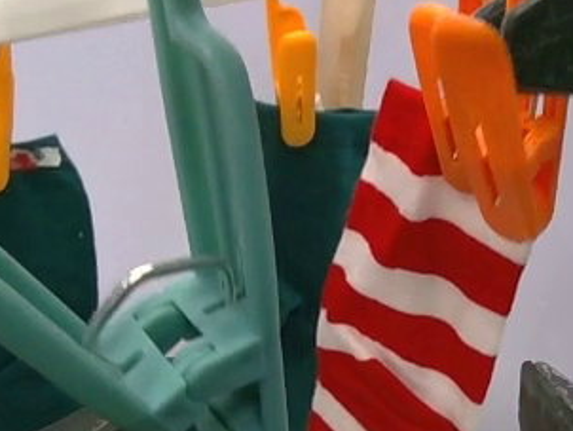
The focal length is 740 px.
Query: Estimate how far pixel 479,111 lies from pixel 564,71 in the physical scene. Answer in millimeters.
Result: 17mm
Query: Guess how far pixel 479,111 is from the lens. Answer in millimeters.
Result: 137mm
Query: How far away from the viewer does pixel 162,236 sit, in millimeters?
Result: 761mm
